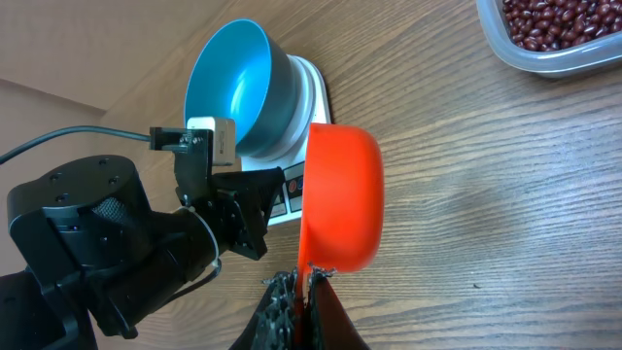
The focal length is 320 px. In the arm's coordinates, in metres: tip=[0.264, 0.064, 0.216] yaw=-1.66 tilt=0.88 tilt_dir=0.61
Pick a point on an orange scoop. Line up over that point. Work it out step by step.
Orange scoop: at (339, 198)
Going straight down, the gripper lands at: (471, 257)
Offset right in the image ≈ 0.010 m, ignoring height (the point only appears left of the landing spot because of the viewpoint)
Offset up in the image ≈ 0.027 m
Image right, in the arm's axes = (cos(yaw), sin(yaw)) = (cos(-1.66), sin(-1.66)) = (-0.089, -0.996)
Image up, in the arm's axes = (-sin(yaw), cos(yaw)) = (0.996, -0.089)
Move = offset right × image right + offset up × image up = 0.010 × (-0.089, -0.996) + 0.027 × (0.996, -0.089) = (0.026, -0.012) m
Target = tip + move = (0.264, 0.064) + (0.026, -0.012) = (0.290, 0.052) m
Length of the move = √(0.026² + (-0.012)²) = 0.029 m
Lined up before moving (within 0.02 m)? 0.029 ≥ 0.02, so no
